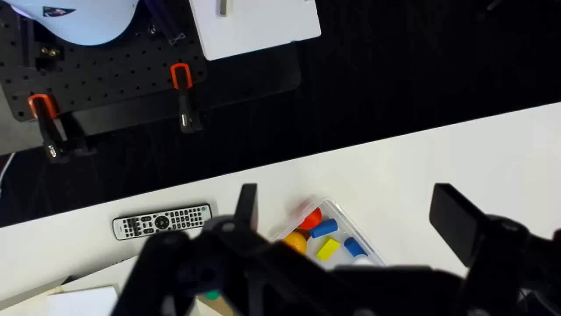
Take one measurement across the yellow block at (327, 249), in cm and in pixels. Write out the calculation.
Physical size: about 6.0 cm
Edges: (321, 260), (334, 239)
Apparent size = sqrt((334 - 321)^2 + (260 - 239)^2) = 25 px
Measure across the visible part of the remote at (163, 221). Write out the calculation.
Physical size: about 21.0 cm
Edges: (113, 229), (211, 214)
Apparent size = sqrt((211 - 113)^2 + (229 - 214)^2) = 99 px
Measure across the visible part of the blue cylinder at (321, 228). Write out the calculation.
Physical size: about 6.6 cm
Edges: (310, 233), (336, 223)
Apparent size = sqrt((336 - 310)^2 + (233 - 223)^2) = 28 px
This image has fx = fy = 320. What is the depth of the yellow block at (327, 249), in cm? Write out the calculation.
Depth = focal length * physical size / apparent size = 320 * 6.0 / 25 = 76.8 cm
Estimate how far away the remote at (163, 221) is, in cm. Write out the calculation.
Depth = focal length * physical size / apparent size = 320 * 21.0 / 99 = 67.9 cm
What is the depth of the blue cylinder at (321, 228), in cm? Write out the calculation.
Depth = focal length * physical size / apparent size = 320 * 6.6 / 28 = 75.4 cm
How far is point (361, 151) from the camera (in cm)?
76.6
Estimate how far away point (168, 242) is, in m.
0.104
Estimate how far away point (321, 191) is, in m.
0.767
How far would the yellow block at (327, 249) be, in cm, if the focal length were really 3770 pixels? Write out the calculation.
Depth = focal length * physical size / apparent size = 3770 * 6.0 / 25 = 904.8 cm
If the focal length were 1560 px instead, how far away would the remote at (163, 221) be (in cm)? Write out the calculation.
Depth = focal length * physical size / apparent size = 1560 * 21.0 / 99 = 330.9 cm
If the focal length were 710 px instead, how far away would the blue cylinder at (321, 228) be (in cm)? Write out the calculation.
Depth = focal length * physical size / apparent size = 710 * 6.6 / 28 = 167.4 cm
